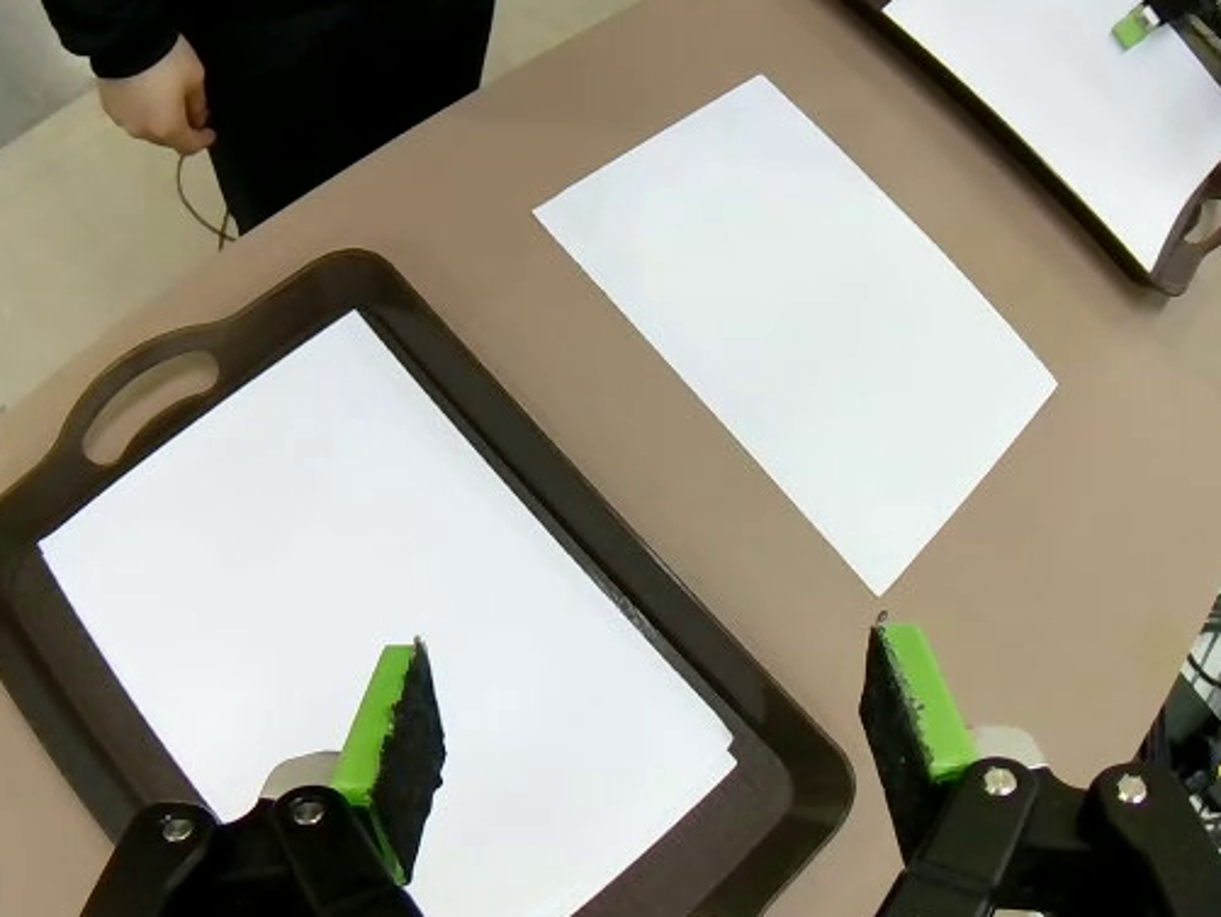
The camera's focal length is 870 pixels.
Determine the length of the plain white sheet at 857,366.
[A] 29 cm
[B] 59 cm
[A]
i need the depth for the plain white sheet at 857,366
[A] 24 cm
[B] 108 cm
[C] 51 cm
[C]
